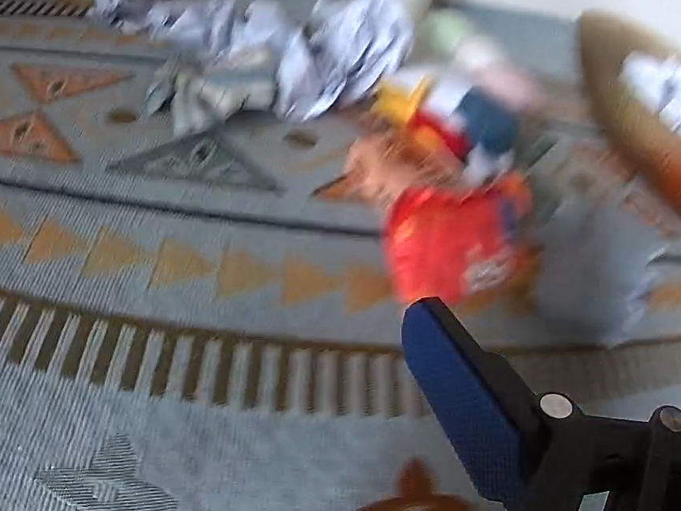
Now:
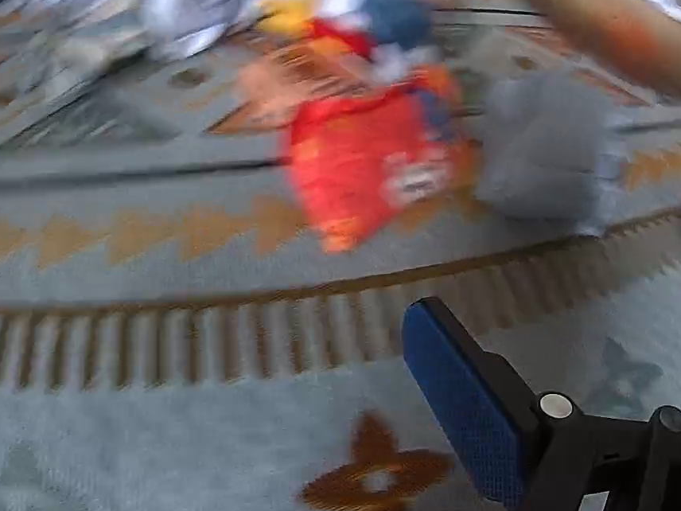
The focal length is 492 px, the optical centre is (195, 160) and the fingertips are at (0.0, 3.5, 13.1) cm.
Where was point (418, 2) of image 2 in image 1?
[509, 114]
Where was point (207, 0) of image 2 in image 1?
[327, 71]
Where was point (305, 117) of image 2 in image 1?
[406, 201]
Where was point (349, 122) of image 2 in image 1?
[440, 212]
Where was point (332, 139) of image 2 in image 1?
[423, 224]
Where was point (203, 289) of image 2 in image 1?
[298, 333]
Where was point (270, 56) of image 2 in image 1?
[377, 135]
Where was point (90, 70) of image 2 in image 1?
[215, 113]
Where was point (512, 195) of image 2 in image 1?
[559, 299]
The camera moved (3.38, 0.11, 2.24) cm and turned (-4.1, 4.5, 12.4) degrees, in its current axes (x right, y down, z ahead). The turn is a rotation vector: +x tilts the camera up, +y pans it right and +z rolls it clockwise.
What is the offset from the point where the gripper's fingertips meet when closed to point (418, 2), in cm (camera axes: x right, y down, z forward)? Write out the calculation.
In image 1: (509, 114)
Lens distortion: too large to triangulate
Depth ≈ 21.4 cm
Right of the camera ≈ 10.9 cm
Down from the camera ≈ -7.7 cm
Offset = (right, down, depth) − fingertips = (10.9, -7.7, 21.4) − (0.0, 3.5, 13.1) = (10.9, -11.2, 8.3) cm
Is that point where the fingertips would close? no
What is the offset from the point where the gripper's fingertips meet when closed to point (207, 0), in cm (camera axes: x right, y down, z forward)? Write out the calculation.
In image 1: (327, 71)
Lens distortion: too large to triangulate
Depth ≈ 24.3 cm
Right of the camera ≈ 0.6 cm
Down from the camera ≈ -8.2 cm
Offset = (right, down, depth) − fingertips = (0.6, -8.2, 24.3) − (0.0, 3.5, 13.1) = (0.6, -11.7, 11.2) cm
Is that point where the fingertips would close? no
